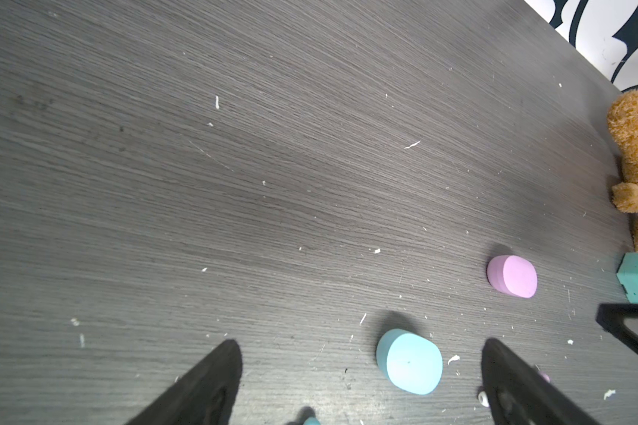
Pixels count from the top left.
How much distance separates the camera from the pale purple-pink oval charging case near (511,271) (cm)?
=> I'd estimate 27.3 cm.
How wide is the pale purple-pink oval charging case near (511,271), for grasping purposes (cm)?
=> 4.2 cm or so.
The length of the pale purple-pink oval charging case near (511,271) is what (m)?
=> My estimate is 0.059 m.
